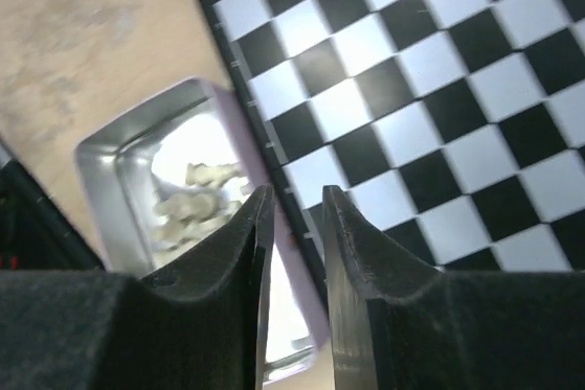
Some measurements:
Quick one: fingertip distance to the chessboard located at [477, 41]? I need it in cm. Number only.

18.0

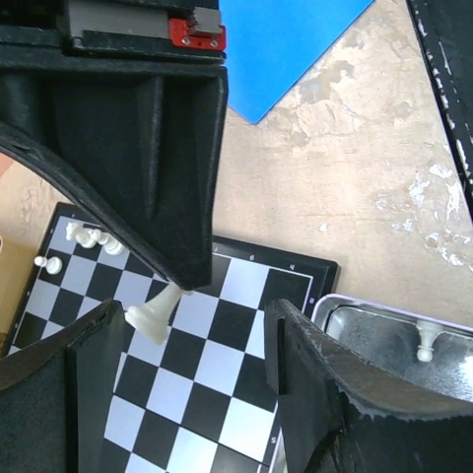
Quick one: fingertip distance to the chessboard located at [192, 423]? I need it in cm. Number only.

18.5

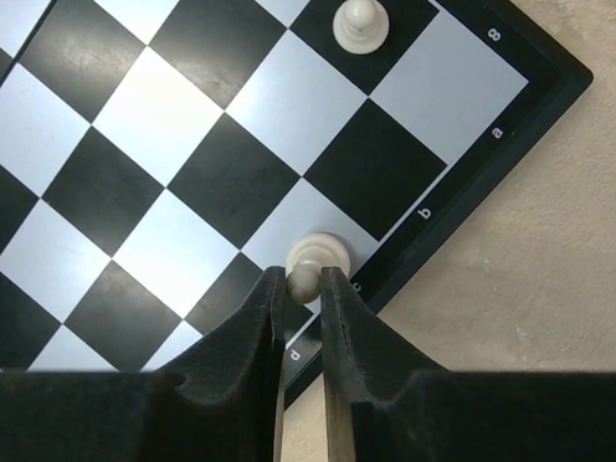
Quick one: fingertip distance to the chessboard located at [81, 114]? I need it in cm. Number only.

9.1

